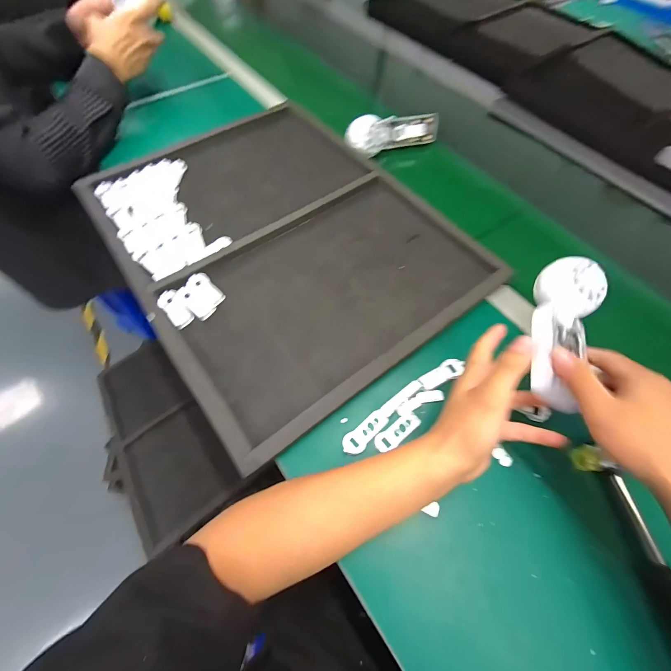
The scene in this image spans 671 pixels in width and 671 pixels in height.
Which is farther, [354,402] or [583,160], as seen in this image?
[583,160]

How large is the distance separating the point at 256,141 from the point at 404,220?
30.4cm

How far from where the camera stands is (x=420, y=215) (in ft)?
1.57

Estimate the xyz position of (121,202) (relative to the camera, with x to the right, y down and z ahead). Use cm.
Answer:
(-34.1, -21.2, 48.7)

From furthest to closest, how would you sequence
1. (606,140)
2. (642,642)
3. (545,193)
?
1. (545,193)
2. (606,140)
3. (642,642)

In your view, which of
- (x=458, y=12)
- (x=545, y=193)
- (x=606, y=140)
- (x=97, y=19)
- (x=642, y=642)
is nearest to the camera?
(x=642, y=642)

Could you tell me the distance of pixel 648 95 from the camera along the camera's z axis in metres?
0.66

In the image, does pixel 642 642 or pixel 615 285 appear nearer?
pixel 642 642

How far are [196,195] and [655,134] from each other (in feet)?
2.76

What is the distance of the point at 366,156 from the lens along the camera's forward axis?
1.807ft

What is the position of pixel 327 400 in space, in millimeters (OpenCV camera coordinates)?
(-9, 72, 340)

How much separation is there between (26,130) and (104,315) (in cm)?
78.3

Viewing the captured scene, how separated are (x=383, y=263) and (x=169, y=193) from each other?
1.186 ft

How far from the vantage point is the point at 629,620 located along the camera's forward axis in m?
0.28

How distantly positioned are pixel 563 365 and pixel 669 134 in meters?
0.65

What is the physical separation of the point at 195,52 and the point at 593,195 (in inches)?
36.97

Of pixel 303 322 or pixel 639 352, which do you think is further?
pixel 639 352

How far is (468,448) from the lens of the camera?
246mm

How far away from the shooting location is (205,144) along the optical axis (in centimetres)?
53.7

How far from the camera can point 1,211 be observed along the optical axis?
23.94 inches

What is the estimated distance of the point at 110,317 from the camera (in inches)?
42.01

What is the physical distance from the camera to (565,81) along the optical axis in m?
0.68

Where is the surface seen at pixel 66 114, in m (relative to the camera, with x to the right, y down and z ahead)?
(-0.430, -0.353, 0.490)
